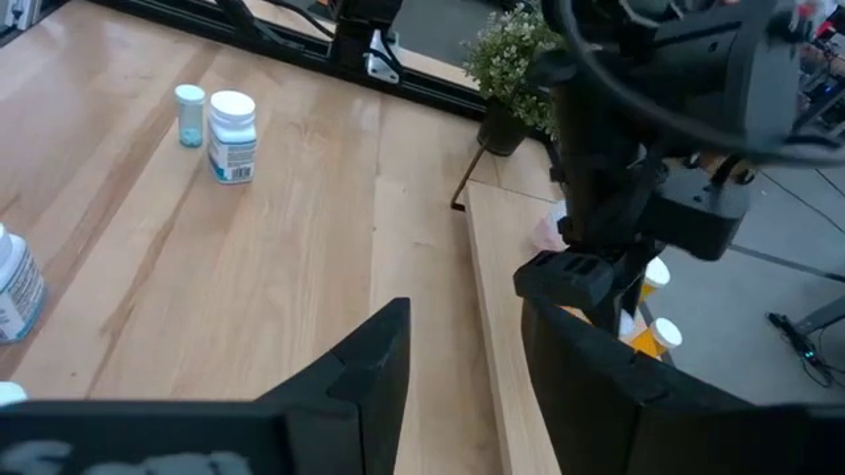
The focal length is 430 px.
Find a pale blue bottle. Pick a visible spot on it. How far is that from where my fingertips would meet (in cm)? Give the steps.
Where the fingertips would meet: pixel (465, 311), depth: about 10.9 cm
Pale blue bottle: pixel (189, 93), depth: about 42.3 cm
Forward = object depth - fingertip depth = 42.3 - 10.9 = 31.4 cm
Right of the fingertips: about -24.5 cm
Down from the fingertips: about -16.5 cm
Distance = sqrt(forward^2 + right^2 + down^2) = sqrt(31.4^2 + (-24.5)^2 + (-16.5)^2) = 43.1 cm
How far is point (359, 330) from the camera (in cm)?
8.4
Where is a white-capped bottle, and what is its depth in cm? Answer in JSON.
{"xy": [21, 281], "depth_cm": 27.3}
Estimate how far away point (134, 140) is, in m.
0.436
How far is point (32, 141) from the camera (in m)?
0.393
